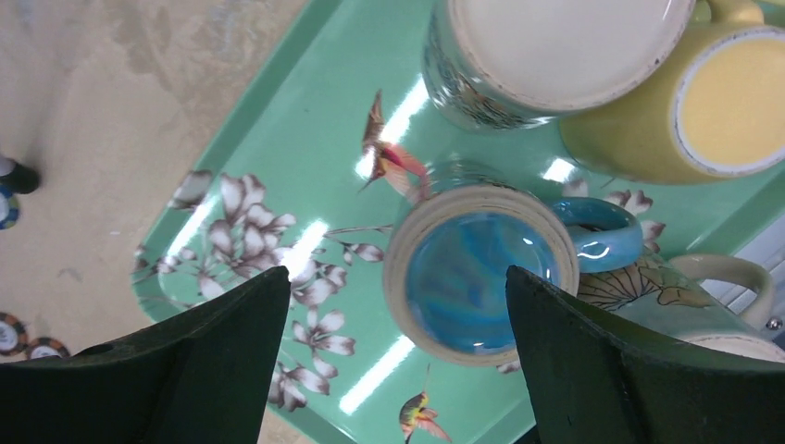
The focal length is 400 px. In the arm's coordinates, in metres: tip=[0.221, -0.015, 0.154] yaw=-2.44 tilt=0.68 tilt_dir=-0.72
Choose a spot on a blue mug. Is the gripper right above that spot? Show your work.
Blue mug: at (480, 228)
Where the gripper would land: (401, 281)
Gap right in the image ≈ 0.032 m
Gap up in the image ≈ 0.023 m
Image right, in the arm's axes = (cos(yaw), sin(yaw)) = (cos(-2.44), sin(-2.44)) = (-0.764, -0.645)
Image up, in the arm's axes = (-sin(yaw), cos(yaw)) = (0.645, -0.764)
Move = gap right × image right + gap up × image up = 0.032 × (-0.764, -0.645) + 0.023 × (0.645, -0.764) = (-0.010, -0.038) m
New position = tip + move = (0.221, -0.015) + (-0.010, -0.038) = (0.211, -0.053) m
Distance to move = √((-0.010)² + (-0.038)²) = 0.039 m
Lined up (within 0.02 m)? 0.039 ≥ 0.02, so no
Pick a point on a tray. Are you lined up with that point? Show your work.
Tray: at (266, 198)
Where the gripper would land: (401, 281)
Gap right in the image ≈ -0.109 m
Gap up in the image ≈ 0.026 m
Image right, in the arm's axes = (cos(yaw), sin(yaw)) = (cos(-2.44), sin(-2.44)) = (-0.764, -0.645)
Image up, in the arm's axes = (-sin(yaw), cos(yaw)) = (0.645, -0.764)
Move = gap right × image right + gap up × image up = -0.109 × (-0.764, -0.645) + 0.026 × (0.645, -0.764) = (0.100, 0.050) m
New position = tip + move = (0.221, -0.015) + (0.100, 0.050) = (0.321, 0.035) m
Distance to move = √(0.100² + 0.050²) = 0.112 m
Lined up (within 0.02 m)? 0.112 ≥ 0.02, so no
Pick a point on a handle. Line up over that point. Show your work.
Handle: at (616, 235)
Where the gripper would land: (401, 281)
Gap right in the image ≈ 0.096 m
Gap up in the image ≈ 0.017 m
Image right, in the arm's axes = (cos(yaw), sin(yaw)) = (cos(-2.44), sin(-2.44)) = (-0.764, -0.645)
Image up, in the arm's axes = (-sin(yaw), cos(yaw)) = (0.645, -0.764)
Move = gap right × image right + gap up × image up = 0.096 × (-0.764, -0.645) + 0.017 × (0.645, -0.764) = (-0.062, -0.075) m
New position = tip + move = (0.221, -0.015) + (-0.062, -0.075) = (0.159, -0.090) m
Distance to move = √((-0.062)² + (-0.075)²) = 0.097 m
Lined up to begin with (within 0.02 m)? 0.097 ≥ 0.02, so no
